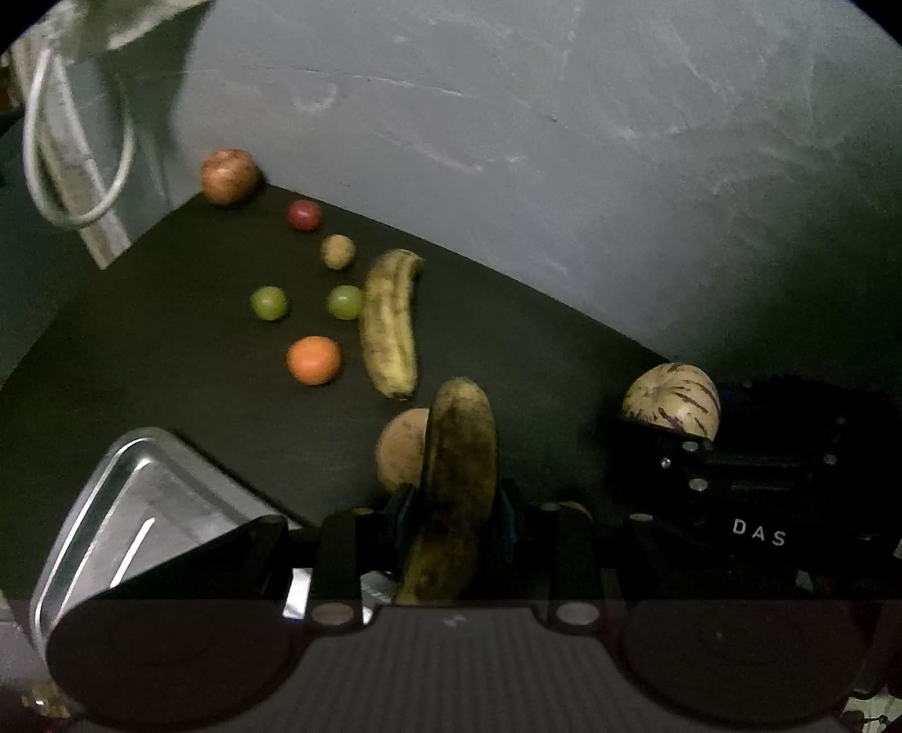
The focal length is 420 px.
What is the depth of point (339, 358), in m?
0.26
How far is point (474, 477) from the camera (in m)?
0.14
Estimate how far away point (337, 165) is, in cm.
33.0
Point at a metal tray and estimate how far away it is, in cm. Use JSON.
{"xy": [130, 497], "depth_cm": 20.8}
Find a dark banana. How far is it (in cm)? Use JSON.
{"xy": [460, 480], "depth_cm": 13.6}
